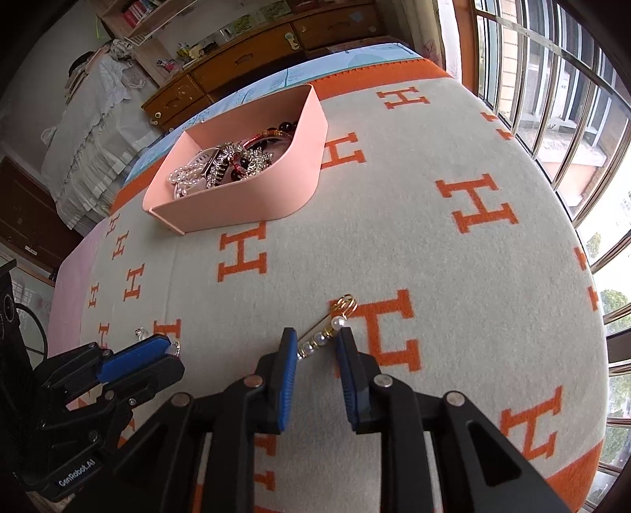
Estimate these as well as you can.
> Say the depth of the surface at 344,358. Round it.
10 centimeters
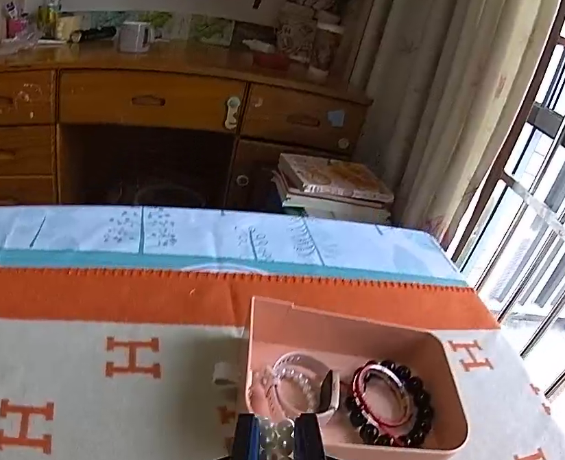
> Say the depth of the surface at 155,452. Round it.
25 centimeters
